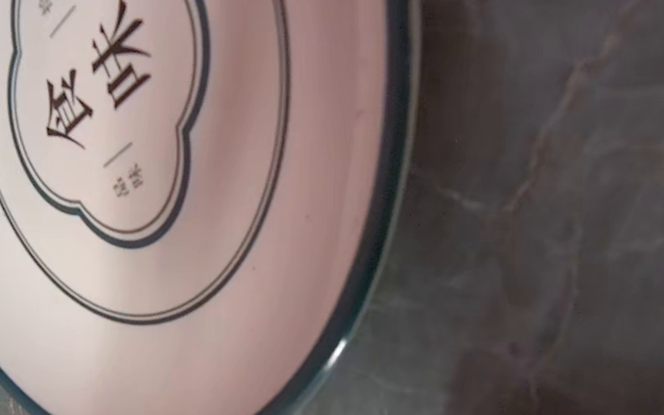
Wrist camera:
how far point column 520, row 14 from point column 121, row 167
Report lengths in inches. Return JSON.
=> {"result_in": 3.6}
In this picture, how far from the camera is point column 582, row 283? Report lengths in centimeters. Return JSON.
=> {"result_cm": 9.7}
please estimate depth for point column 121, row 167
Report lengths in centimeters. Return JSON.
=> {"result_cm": 13.2}
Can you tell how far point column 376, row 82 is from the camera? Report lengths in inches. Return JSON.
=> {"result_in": 3.5}
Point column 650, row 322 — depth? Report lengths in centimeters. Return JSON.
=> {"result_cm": 9.4}
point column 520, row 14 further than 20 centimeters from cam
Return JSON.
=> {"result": false}
